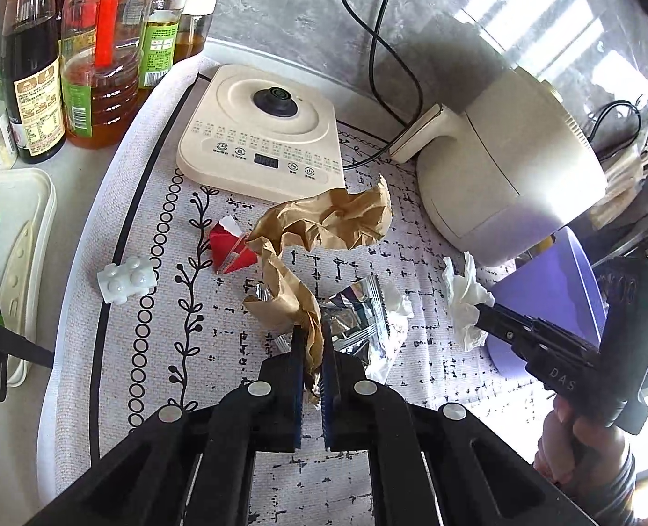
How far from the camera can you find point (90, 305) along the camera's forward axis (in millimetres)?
153

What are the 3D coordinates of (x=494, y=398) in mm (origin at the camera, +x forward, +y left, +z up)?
(311, -235, -184)

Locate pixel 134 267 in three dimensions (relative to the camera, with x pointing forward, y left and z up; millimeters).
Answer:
(164, 127, -3)

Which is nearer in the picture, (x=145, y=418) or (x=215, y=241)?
(x=145, y=418)

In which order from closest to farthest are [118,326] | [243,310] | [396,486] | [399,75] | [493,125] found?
[396,486], [118,326], [243,310], [493,125], [399,75]

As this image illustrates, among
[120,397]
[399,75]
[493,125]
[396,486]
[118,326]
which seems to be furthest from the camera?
[399,75]

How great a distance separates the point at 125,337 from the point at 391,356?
22.0 cm

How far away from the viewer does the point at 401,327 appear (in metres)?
0.269

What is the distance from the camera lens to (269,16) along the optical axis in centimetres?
27.1

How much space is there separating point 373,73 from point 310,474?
1.562 feet

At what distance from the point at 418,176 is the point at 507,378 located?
0.337 meters

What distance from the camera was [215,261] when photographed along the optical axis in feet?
0.722

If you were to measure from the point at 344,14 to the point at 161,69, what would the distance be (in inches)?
9.54

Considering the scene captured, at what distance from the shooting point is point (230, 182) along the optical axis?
0.232 m

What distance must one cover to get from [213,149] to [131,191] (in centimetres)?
8.4

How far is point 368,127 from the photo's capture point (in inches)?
16.91

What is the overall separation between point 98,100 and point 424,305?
0.393 metres

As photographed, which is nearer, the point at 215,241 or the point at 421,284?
the point at 215,241

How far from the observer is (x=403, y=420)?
0.215 ft

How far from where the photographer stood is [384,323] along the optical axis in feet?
0.776

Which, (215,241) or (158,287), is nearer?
(158,287)

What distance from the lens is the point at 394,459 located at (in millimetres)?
53

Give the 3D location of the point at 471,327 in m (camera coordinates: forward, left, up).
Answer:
(0.205, -0.118, -0.052)
